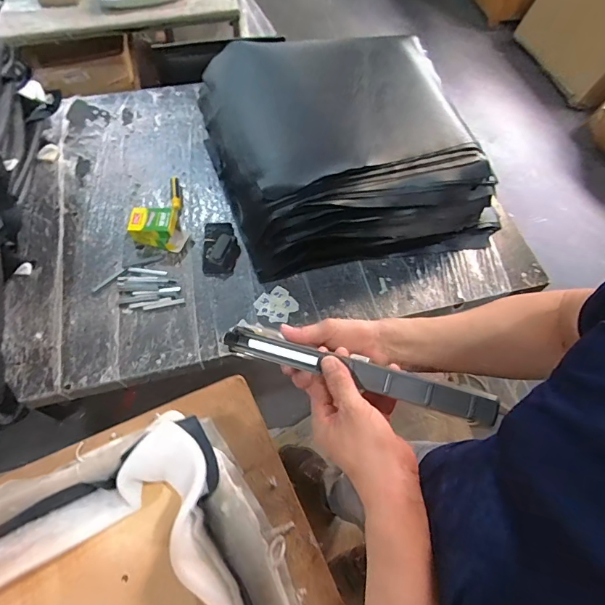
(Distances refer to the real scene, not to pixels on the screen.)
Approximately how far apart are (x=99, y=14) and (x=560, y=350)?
2.352 m

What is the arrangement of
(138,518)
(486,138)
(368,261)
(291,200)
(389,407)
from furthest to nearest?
1. (486,138)
2. (368,261)
3. (291,200)
4. (138,518)
5. (389,407)

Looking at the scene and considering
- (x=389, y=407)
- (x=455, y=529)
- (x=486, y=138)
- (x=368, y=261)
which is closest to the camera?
(x=455, y=529)

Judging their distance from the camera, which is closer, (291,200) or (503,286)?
(291,200)

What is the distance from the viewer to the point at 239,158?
99.1cm

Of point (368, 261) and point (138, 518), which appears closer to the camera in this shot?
point (138, 518)

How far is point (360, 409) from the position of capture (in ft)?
1.257

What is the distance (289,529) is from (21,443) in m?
1.505

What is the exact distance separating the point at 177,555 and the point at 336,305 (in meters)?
0.700

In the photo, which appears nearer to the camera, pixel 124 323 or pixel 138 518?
pixel 138 518

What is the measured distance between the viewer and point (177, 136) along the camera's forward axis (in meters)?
1.323

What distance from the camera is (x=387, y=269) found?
1.107m

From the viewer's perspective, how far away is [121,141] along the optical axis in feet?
4.247

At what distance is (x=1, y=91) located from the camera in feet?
3.495

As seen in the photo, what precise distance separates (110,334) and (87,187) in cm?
50.0

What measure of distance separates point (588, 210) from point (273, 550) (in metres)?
2.393

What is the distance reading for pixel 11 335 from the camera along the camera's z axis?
3.212ft

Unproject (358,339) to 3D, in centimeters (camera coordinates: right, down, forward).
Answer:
(7.0, 4.6, 51.2)

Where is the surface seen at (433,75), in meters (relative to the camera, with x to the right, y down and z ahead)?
(0.360, -0.624, 1.128)

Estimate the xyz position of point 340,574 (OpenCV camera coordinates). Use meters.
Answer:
(0.107, 0.762, 1.147)

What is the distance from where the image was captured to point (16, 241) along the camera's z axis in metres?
1.076

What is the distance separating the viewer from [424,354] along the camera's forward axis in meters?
0.507

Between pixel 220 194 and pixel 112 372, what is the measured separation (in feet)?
1.932
